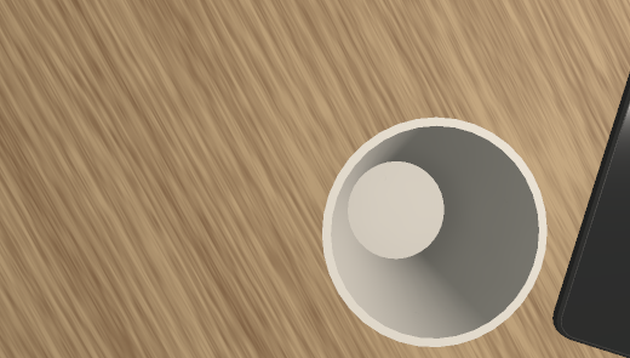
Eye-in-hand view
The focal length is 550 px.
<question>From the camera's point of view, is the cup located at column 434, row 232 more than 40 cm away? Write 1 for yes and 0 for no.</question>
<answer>0</answer>
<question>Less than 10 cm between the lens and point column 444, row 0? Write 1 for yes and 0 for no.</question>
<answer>0</answer>
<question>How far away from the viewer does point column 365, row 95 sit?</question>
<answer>28.2 cm</answer>
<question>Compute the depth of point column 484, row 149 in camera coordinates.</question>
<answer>19.9 cm</answer>
